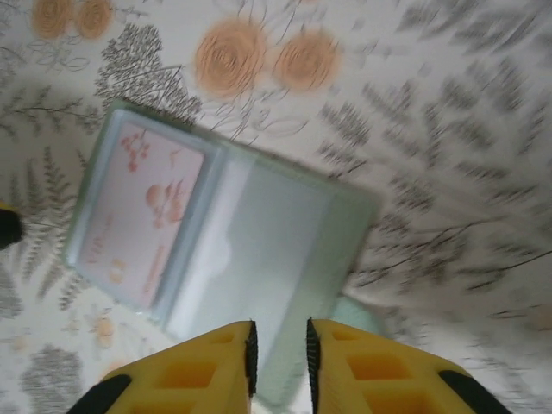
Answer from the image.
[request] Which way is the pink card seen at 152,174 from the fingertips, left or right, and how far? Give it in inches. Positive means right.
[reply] -2.5
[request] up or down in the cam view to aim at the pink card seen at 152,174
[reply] up
